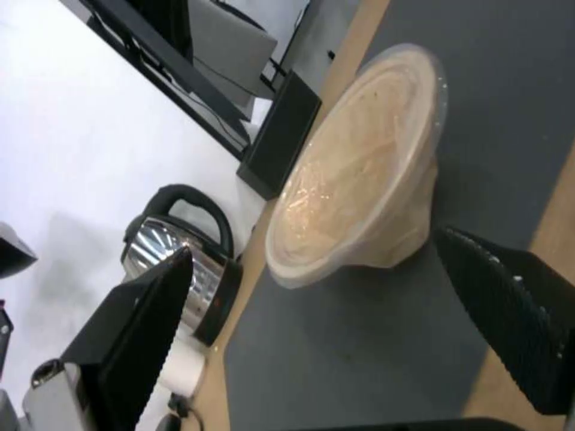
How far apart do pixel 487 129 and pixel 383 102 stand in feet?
0.230

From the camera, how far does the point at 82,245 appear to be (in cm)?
62.4

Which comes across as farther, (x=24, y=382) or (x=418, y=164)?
(x=24, y=382)

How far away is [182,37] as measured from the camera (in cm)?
89.1

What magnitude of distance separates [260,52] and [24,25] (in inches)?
50.60

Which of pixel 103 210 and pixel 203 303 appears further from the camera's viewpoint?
pixel 103 210

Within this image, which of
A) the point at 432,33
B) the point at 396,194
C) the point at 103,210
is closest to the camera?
the point at 396,194

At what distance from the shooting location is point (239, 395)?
1.171ft

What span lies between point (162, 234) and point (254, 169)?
20.5cm

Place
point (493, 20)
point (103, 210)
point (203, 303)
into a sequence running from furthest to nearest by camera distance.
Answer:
1. point (103, 210)
2. point (203, 303)
3. point (493, 20)

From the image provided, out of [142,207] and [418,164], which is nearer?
[418,164]

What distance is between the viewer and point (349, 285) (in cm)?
25.8

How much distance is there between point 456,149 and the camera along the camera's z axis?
21.3 cm

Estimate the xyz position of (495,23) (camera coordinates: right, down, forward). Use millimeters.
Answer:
(169, -120, 235)

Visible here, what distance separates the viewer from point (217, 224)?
642mm

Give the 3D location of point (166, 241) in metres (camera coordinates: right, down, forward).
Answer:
(-0.231, 0.032, 0.552)

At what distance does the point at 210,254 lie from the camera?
0.591 m

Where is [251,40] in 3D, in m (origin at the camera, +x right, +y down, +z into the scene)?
(-0.211, -0.768, 1.653)

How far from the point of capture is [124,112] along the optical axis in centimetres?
63.6

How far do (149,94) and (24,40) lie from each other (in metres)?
0.240

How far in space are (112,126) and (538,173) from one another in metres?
0.717

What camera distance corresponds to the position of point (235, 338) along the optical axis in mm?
463

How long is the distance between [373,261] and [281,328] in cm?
17.7
